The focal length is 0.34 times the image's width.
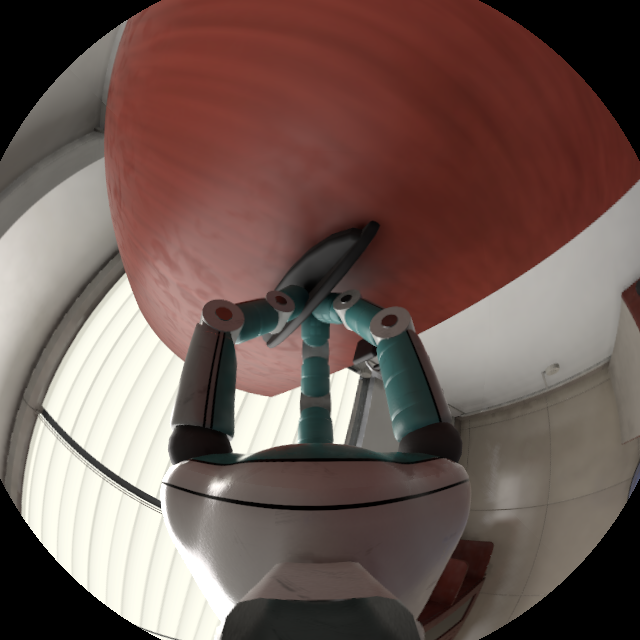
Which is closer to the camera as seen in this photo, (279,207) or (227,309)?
(227,309)

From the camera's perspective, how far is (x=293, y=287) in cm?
12.1

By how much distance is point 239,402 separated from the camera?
2.138 feet

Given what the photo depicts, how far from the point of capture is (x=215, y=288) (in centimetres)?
17.0

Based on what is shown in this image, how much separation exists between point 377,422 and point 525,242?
0.983 meters

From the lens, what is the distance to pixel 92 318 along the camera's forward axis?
45.8 cm

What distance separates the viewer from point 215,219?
11.3cm

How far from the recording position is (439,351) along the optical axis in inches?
28.58

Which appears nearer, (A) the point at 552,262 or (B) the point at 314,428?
(B) the point at 314,428

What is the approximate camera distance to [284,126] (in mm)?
65

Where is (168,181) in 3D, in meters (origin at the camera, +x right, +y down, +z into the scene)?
(-0.100, -0.091, 0.096)

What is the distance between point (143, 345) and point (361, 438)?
934 millimetres

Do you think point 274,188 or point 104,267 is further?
point 104,267

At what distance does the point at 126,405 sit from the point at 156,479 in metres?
0.249

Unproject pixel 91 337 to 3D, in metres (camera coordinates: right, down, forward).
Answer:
(-0.786, 0.060, 0.437)

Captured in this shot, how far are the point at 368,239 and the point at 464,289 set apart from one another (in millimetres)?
87

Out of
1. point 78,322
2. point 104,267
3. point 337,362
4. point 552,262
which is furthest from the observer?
point 104,267

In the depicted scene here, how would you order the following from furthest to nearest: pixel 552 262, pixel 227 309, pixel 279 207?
pixel 552 262 > pixel 279 207 > pixel 227 309

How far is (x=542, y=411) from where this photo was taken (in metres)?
0.711

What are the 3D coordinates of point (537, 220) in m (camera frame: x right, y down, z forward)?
(0.123, -0.056, 0.067)

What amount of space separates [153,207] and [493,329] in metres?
0.845

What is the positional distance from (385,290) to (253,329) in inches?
3.59

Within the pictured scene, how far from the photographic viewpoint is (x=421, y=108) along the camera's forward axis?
47mm
